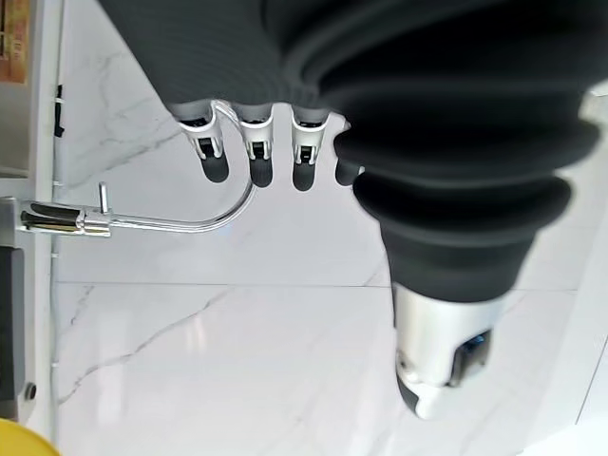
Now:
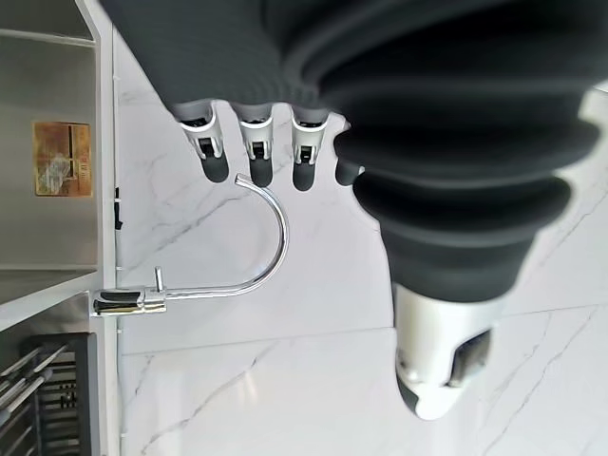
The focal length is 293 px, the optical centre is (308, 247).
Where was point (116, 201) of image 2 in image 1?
[57, 102]
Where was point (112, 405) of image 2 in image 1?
[43, 332]
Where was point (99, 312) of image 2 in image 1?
[28, 226]
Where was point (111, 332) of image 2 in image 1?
[44, 254]
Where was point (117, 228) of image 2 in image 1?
[57, 135]
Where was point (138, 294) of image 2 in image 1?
[77, 212]
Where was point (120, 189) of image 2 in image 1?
[63, 87]
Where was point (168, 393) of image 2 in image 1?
[109, 327]
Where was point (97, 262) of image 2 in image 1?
[28, 168]
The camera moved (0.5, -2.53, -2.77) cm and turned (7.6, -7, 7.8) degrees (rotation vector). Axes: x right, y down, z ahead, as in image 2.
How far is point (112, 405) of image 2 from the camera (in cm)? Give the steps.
In image 1: (43, 332)
Lens distortion: small
Without the rotation = (43, 332) rotated by (-7.6, 7, -7.8) degrees = (105, 398)
Shift in x = 105 − 112 = -7 px, too small to triangulate
Depth by eye ≈ 54.4 cm
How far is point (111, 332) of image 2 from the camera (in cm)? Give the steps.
In image 1: (44, 254)
Lens distortion: small
Without the rotation = (44, 254) rotated by (-7.6, 7, -7.8) degrees = (104, 322)
Shift in y = 322 − 332 = -10 px
Pixels from centre = 322 − 247 = 75 px
Depth = (focal length × move down − pixels from centre × move ahead) ÷ shift = (293 × (-2.53) − 75 × (-2.77)) ÷ (-10) = (-741.29 − (-207.75)) ÷ (-10) = -533.54 ÷ (-10) = 53.4 cm
